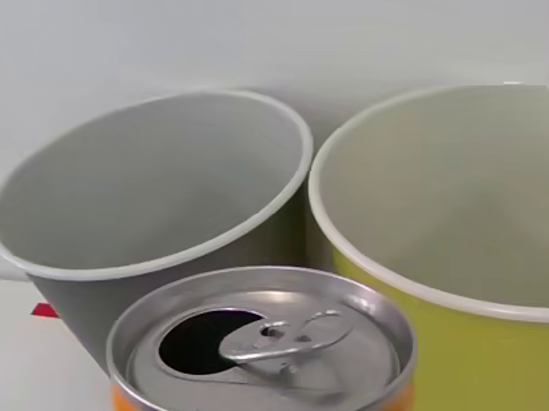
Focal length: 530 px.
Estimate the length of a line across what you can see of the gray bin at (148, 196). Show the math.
Real size ≈ 18.1 cm
Edge pixels: (30, 278), (311, 135)
Size in the image = √((311 − 30)² + (278 − 135)²) = 315 px
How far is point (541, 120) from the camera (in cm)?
33.2
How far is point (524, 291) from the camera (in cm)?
40.7
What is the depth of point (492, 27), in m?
0.320
